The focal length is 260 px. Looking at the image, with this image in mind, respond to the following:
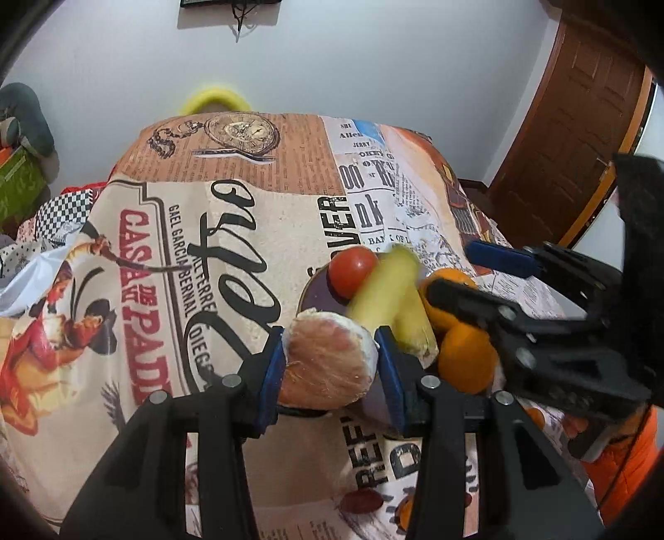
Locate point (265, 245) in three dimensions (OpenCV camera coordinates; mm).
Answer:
(-71, -24, 263)

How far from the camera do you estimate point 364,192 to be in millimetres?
354

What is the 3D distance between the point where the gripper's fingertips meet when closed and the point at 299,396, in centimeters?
3.8

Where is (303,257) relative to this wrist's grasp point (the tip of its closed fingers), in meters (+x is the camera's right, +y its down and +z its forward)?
(-0.030, -0.046, 0.139)

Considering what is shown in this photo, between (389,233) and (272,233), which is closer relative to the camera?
(272,233)

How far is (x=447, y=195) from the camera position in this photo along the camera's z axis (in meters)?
0.387

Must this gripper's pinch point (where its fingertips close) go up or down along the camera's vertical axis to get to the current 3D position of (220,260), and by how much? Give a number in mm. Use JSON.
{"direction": "up", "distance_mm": 41}

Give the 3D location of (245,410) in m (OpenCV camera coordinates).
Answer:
(-0.027, 0.044, 0.066)

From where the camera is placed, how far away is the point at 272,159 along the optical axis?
35.0 centimetres

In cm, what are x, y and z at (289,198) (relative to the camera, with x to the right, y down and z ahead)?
(-5.6, -8.9, 32.0)

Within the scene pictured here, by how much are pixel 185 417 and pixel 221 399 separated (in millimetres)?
14

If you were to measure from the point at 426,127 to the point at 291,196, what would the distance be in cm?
141.6

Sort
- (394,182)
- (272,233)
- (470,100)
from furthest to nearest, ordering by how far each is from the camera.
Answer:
1. (470,100)
2. (394,182)
3. (272,233)

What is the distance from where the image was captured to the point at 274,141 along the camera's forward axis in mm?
376

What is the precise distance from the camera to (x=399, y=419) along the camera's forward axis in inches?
2.72

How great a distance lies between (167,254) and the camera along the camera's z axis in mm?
221

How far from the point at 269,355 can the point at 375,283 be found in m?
0.111

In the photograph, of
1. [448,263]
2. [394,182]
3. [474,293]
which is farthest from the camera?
[394,182]

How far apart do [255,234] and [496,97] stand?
77.23 inches

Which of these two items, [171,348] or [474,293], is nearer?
[474,293]

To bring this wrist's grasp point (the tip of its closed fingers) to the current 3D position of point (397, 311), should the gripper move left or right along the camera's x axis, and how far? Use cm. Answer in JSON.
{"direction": "right", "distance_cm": 4.8}

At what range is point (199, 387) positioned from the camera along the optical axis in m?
0.151

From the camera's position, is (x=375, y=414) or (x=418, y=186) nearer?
(x=375, y=414)

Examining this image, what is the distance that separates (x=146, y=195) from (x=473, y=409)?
0.353 meters

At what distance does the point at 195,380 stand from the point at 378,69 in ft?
4.489

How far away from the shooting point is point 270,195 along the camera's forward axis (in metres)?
0.312

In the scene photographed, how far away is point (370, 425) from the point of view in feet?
0.543
